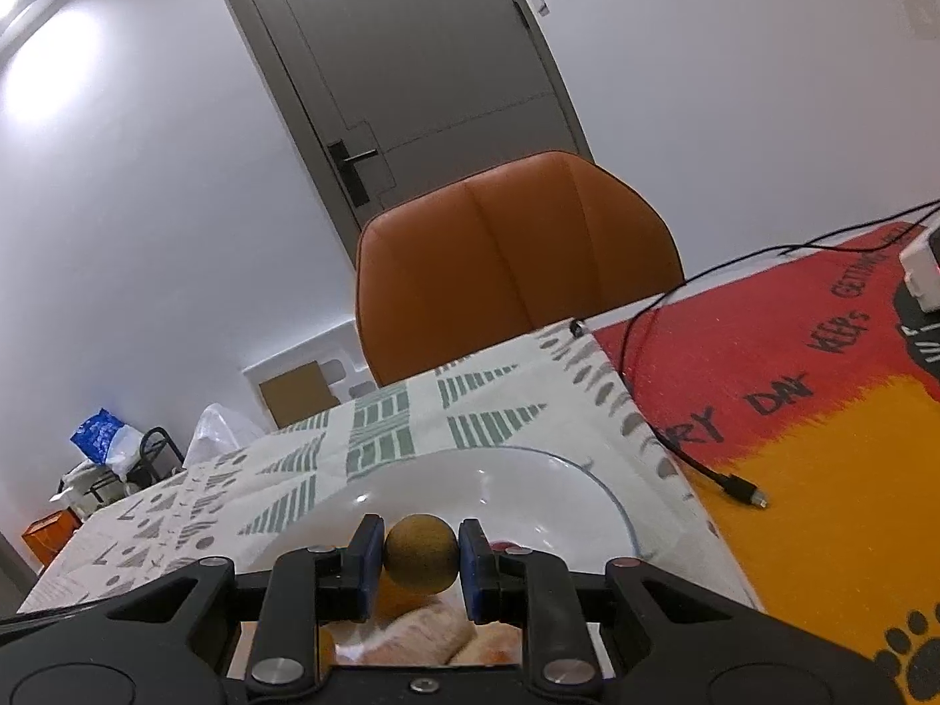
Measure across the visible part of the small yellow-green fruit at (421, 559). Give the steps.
Real size: about 2.0 cm
Endpoints: (421, 514), (421, 593)
Apparent size = 593 - 514 = 79 px
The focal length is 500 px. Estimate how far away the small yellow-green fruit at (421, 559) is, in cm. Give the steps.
Depth = focal length * real size / apparent size = 500 * 2.0 / 79 = 12.7 cm
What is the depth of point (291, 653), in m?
0.060
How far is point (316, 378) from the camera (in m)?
1.720
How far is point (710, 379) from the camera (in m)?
0.306
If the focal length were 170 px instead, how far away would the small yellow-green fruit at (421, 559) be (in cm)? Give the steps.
Depth = focal length * real size / apparent size = 170 * 2.0 / 79 = 4.3 cm
